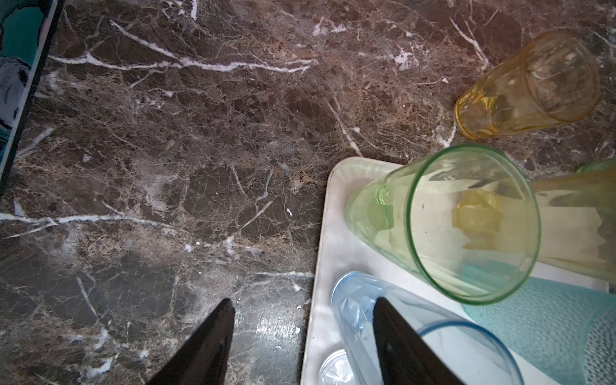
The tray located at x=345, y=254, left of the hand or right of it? right
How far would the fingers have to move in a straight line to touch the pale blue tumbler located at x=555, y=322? about 8.6in
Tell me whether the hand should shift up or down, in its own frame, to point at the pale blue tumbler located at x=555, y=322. down
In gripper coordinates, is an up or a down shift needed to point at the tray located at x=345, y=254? down
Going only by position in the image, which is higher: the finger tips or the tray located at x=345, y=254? the tray located at x=345, y=254
